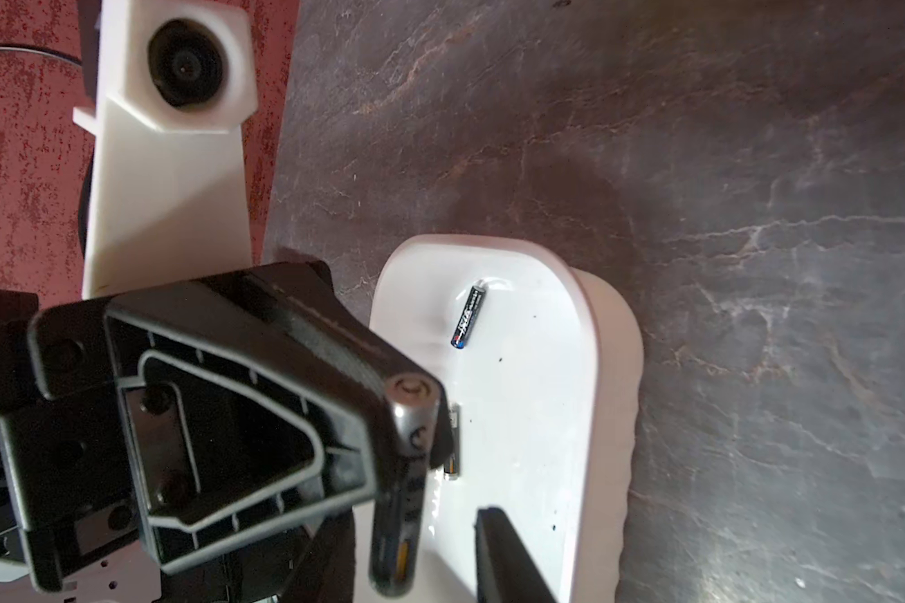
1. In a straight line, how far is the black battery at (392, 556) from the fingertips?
Around 0.9 cm.
